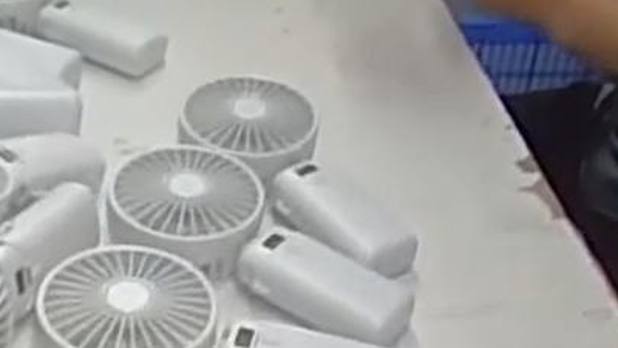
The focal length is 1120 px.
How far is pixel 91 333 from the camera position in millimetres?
539

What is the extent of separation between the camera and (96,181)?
69.5 cm

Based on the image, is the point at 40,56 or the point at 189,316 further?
the point at 40,56

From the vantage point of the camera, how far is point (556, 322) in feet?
2.057

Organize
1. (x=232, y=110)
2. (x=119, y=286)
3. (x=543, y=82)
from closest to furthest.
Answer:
(x=119, y=286) → (x=232, y=110) → (x=543, y=82)

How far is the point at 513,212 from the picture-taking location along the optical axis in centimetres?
72.0

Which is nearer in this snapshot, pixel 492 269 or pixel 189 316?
pixel 189 316

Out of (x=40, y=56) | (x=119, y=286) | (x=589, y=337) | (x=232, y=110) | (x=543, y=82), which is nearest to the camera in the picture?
(x=119, y=286)

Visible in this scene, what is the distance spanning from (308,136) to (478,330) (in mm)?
162

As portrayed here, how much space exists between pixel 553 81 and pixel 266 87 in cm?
116.6

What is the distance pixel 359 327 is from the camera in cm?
57.2

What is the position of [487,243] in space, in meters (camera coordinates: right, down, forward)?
(0.109, 0.042, 0.684)

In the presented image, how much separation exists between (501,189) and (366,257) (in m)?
0.154

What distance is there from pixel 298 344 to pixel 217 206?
11.4 cm

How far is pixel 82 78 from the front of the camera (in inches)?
30.85

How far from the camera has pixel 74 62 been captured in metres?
0.785

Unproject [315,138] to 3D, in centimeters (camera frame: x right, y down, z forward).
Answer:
(0.4, -2.2, 69.4)

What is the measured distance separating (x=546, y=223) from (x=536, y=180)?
1.66 inches

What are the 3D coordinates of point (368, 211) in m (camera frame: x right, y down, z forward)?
(0.036, 0.022, 0.681)

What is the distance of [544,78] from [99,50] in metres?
1.126

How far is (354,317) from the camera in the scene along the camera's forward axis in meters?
0.576

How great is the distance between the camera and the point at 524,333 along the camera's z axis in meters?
0.620

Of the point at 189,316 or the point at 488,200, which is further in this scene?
the point at 488,200
